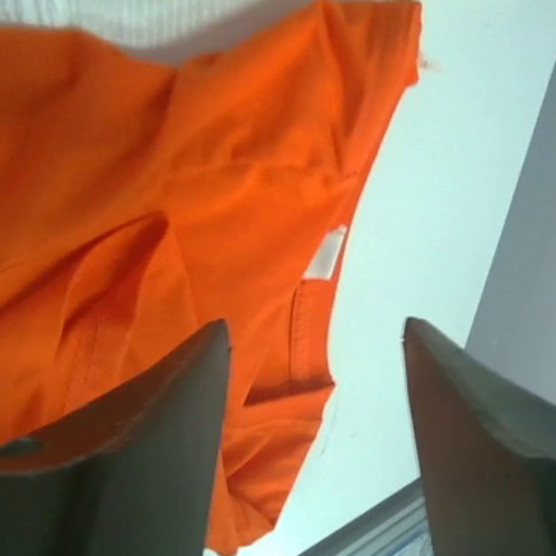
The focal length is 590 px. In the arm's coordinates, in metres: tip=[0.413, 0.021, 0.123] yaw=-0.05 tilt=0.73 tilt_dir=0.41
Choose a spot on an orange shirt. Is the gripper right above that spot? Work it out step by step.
Orange shirt: pixel (62, 203)
Going straight down, the gripper lands at: (153, 203)
Gap right in the picture ~ -0.032 m
Gap up in the picture ~ 0.012 m
Picture right, in the arm's axes = (cos(yaw), sin(yaw)) = (cos(-0.05), sin(-0.05)) = (0.999, -0.050)
Picture up, in the arm's axes = (-sin(yaw), cos(yaw)) = (0.050, 0.999)
Move = gap right * picture right + gap up * picture up = -0.032 * (0.999, -0.050) + 0.012 * (0.050, 0.999) = (-0.031, 0.014) m
New position = tip + move = (0.413, 0.021) + (-0.031, 0.014) = (0.382, 0.035) m
Length of the move = sqrt((-0.031)**2 + 0.014**2) = 0.034 m
Lined up (within 0.02 m)? 0.034 >= 0.02, so no
